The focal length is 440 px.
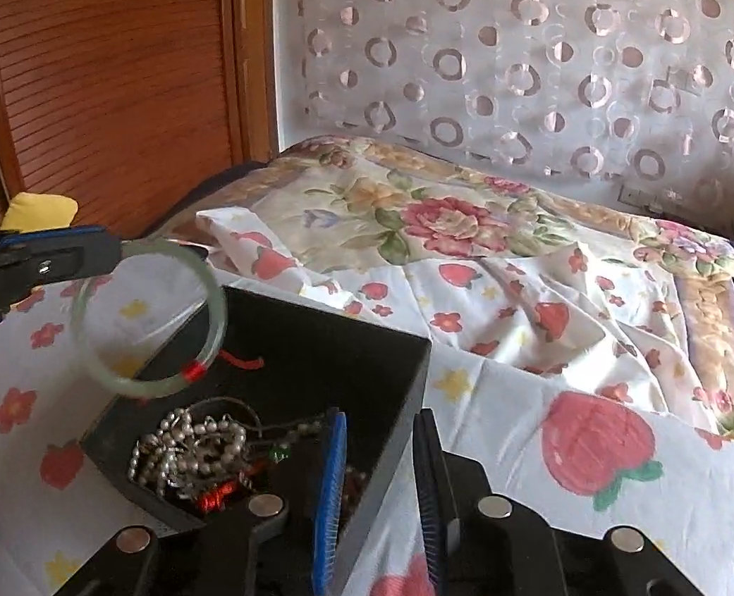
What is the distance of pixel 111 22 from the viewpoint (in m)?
0.685

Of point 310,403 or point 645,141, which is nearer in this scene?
point 310,403

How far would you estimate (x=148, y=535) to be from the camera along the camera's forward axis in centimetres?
6.4

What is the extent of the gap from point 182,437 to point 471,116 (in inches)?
75.10

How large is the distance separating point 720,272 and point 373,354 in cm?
105.8

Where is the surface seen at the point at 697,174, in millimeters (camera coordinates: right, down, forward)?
(1427, -558, 1429)

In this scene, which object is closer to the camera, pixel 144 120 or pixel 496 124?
pixel 144 120

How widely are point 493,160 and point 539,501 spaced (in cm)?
189.5

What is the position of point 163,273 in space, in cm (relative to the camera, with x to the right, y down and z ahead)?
(-18.3, -2.3, 36.3)

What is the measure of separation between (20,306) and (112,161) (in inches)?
25.60

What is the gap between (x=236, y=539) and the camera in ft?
0.215

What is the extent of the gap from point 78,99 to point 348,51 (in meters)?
1.458

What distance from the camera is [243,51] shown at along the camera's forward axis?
1.089m

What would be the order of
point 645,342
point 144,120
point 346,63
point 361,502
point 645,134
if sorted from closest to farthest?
1. point 361,502
2. point 645,342
3. point 144,120
4. point 645,134
5. point 346,63

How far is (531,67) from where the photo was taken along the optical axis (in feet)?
5.092

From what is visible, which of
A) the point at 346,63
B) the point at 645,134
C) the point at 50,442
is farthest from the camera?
the point at 346,63

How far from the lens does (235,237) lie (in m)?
0.746

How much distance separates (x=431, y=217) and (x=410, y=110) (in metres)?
1.119

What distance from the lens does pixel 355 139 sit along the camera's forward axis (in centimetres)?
132.2

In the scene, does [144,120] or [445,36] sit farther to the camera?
[445,36]

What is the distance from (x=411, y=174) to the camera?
3.926ft

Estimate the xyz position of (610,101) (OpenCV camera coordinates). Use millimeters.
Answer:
(1013, -841, 1480)

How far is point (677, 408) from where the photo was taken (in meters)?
0.493
